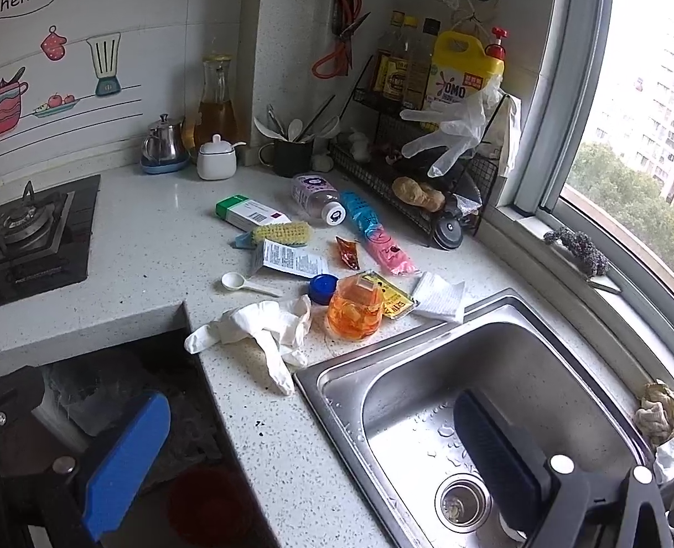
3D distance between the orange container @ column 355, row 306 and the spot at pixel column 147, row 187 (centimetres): 55.2
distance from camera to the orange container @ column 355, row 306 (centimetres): 37.3
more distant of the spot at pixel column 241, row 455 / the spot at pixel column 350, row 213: spot at pixel column 350, row 213
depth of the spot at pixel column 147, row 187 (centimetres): 63.6
